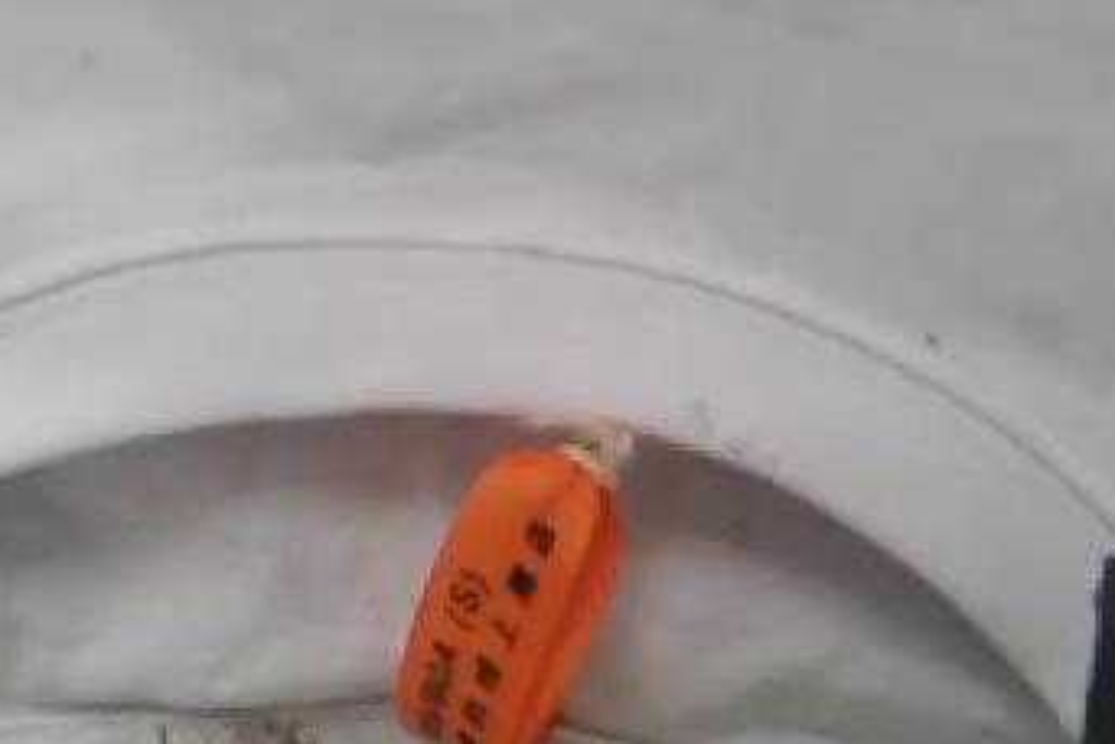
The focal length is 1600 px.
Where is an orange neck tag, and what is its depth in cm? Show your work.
Pixel: (510, 608)
Opposite edges: (435, 567), (599, 632)
Size in pixels = sqrt((599 - 435)**2 + (632 - 567)**2) = 176 px
True size ~ 1.7 cm
Depth = focal length * true size / size in pixels = 1600 * 1.7 / 176 = 15.5 cm
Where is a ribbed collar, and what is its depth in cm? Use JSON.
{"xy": [425, 318], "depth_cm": 16.5}
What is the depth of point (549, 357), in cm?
16.1
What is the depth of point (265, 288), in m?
0.171
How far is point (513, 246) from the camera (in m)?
0.167
